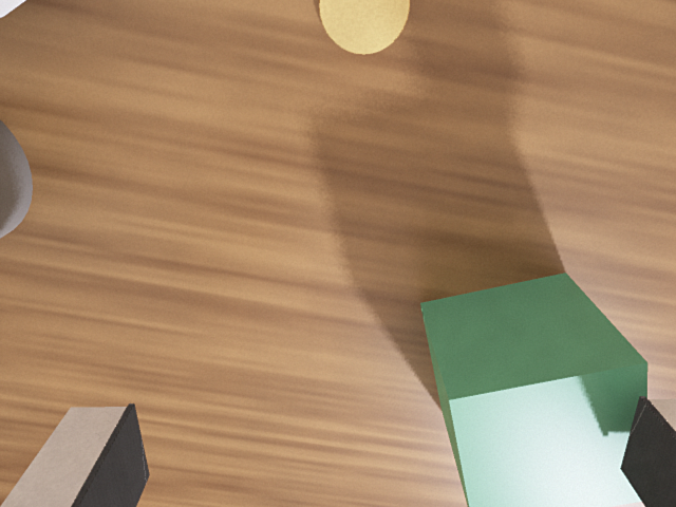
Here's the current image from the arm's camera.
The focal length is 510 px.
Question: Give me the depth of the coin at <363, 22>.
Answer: It's roughly 12.3cm from the lens.

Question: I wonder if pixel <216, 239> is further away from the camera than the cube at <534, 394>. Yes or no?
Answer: yes

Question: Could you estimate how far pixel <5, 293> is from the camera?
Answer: Pixel <5, 293> sits about 15.5cm away.

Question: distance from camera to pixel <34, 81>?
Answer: I'd estimate 13.0cm.

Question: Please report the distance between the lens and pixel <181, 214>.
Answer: About 14.5cm from the camera.

